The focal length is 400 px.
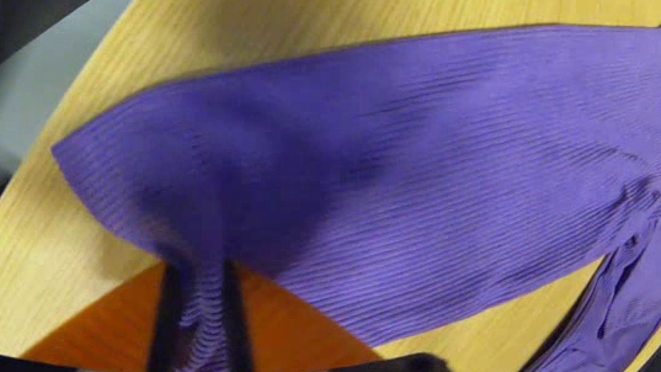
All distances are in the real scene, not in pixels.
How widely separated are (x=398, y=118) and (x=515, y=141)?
0.071 m

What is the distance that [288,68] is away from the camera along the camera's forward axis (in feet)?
0.446

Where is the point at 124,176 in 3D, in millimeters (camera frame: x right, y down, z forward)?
(-71, -2, 124)

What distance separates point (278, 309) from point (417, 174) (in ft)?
0.281

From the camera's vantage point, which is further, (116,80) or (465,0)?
(465,0)

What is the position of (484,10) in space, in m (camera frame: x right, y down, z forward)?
(0.082, -0.088, 0.166)

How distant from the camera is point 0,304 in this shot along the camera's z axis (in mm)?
118

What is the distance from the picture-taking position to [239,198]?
140 millimetres

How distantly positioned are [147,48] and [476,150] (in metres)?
0.149

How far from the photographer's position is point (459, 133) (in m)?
0.169

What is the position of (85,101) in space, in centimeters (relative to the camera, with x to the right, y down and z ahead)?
(-8.8, -3.3, 11.9)

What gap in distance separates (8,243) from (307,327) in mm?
118

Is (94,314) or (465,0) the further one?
(465,0)

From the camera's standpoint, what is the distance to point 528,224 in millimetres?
183

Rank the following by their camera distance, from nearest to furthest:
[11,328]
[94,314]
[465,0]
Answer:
1. [94,314]
2. [11,328]
3. [465,0]

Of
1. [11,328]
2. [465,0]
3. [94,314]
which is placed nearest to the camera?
[94,314]

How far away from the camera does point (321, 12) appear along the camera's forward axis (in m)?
0.141

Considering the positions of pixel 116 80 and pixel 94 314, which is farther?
pixel 116 80

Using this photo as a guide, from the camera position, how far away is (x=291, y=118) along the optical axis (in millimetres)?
139

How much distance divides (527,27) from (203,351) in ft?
0.715

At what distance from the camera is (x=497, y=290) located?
183 mm

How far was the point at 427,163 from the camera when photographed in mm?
165

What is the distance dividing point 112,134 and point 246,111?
4.9cm
